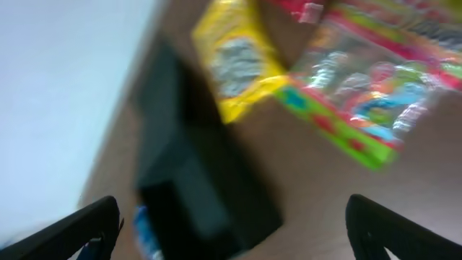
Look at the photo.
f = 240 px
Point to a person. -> I can't find the person in this picture.
Does the TCP fall short of the gummy packet seen at (368, 101) after 30 cm along its heading? Answer yes or no. -> No
